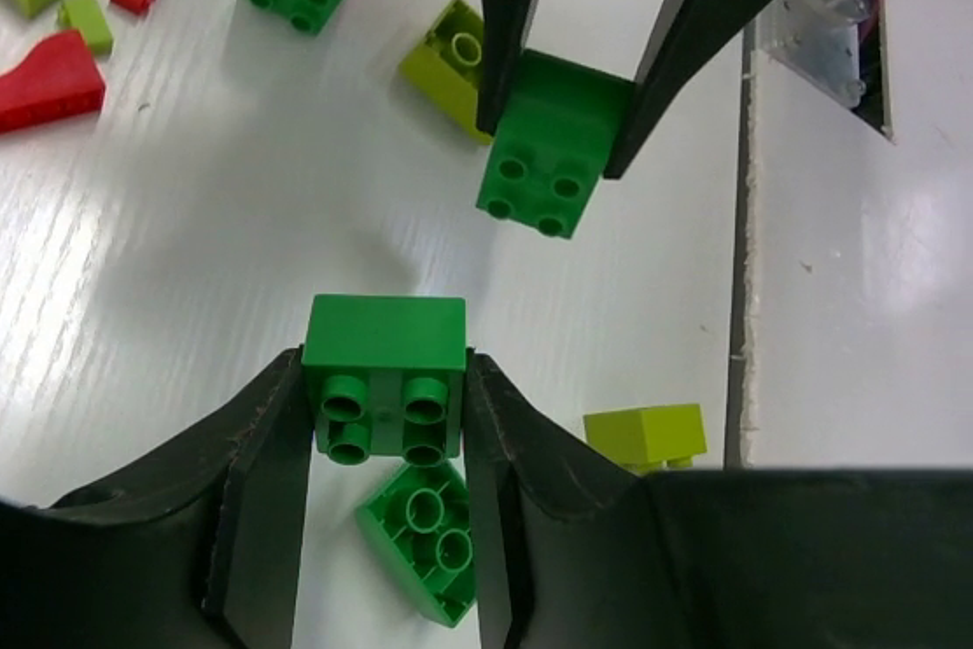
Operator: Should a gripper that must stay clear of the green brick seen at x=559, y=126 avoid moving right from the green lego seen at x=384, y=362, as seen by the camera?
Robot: yes
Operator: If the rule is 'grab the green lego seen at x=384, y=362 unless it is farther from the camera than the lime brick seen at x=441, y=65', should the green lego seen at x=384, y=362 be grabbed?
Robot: yes
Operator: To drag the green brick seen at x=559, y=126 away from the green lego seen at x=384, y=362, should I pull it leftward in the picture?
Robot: no
